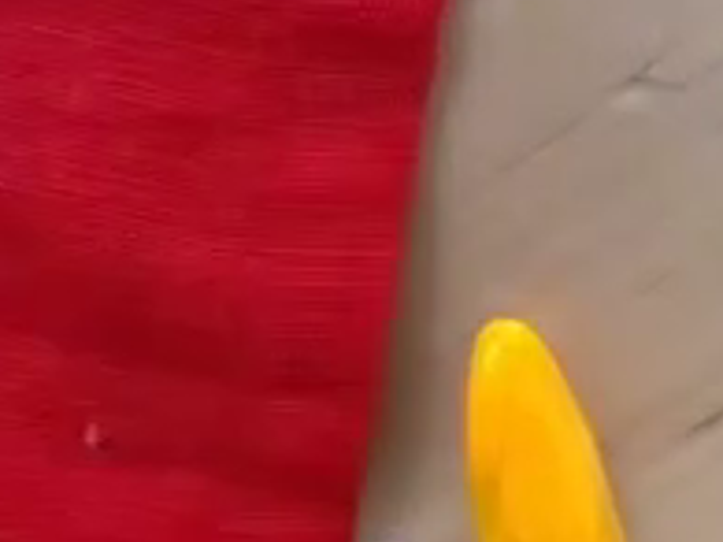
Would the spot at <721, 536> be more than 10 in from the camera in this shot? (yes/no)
No.
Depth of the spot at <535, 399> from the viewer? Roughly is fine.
Roughly 4 in.
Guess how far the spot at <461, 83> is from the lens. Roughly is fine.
Roughly 4 in.
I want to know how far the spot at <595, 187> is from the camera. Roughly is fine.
Roughly 4 in.
